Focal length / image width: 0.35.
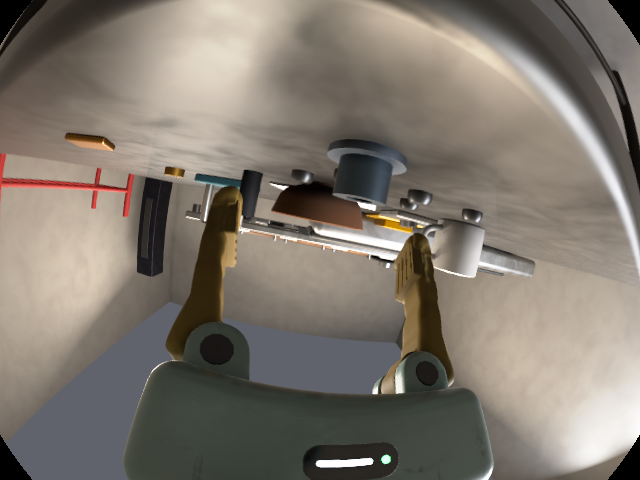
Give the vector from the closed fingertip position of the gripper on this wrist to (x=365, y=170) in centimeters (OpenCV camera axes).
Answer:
(2.1, -2.9, -2.4)

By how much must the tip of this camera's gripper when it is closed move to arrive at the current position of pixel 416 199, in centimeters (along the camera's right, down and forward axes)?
(8.2, -2.9, 5.0)

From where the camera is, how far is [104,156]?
265mm

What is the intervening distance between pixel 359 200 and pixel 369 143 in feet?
0.135

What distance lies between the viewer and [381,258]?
114.4 centimetres

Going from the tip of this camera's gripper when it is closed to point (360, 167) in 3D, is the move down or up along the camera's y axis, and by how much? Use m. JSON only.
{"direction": "up", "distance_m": 0.031}

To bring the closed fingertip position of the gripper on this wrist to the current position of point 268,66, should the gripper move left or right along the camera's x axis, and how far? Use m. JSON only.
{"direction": "left", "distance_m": 0.019}

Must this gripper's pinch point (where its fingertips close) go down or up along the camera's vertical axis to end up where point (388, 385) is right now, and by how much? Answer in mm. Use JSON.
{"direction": "down", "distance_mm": 57}

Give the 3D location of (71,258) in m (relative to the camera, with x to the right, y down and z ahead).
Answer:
(-2.102, 0.156, 1.063)

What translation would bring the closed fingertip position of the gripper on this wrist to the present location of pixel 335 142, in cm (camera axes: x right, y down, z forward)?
(0.5, -4.5, -2.2)

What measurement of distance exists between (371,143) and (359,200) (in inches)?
1.63

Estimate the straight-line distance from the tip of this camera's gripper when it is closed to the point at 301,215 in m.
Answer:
0.116

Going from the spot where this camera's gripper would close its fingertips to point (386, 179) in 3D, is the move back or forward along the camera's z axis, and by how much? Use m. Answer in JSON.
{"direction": "back", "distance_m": 0.019}

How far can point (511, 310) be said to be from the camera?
1473mm

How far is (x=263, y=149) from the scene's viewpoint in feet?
0.526

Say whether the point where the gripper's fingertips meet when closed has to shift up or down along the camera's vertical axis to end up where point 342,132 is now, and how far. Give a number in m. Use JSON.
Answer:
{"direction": "up", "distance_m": 0.045}

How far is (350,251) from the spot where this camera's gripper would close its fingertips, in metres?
1.058

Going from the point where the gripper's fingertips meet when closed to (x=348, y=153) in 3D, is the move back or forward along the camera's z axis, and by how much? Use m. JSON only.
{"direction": "back", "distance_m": 0.019}

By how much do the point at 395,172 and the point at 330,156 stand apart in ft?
0.137

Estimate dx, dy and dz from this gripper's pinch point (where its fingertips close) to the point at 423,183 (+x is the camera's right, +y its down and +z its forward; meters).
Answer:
(0.076, -0.036, 0.021)
